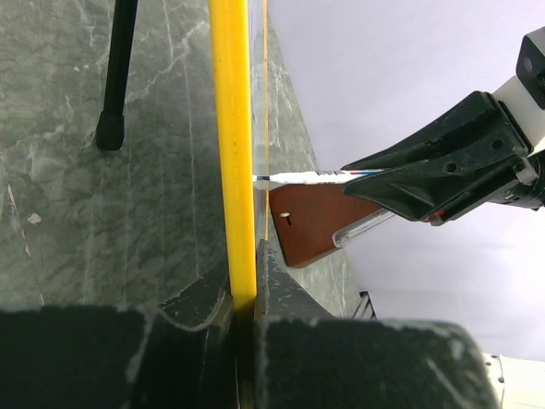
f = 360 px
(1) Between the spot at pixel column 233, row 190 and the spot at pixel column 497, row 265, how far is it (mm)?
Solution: 731mm
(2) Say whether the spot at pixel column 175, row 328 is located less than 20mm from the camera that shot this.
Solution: no
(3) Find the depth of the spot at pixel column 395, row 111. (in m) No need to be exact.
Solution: 0.71m
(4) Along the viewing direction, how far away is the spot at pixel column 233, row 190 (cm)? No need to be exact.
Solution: 8cm
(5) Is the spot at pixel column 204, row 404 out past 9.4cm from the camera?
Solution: no
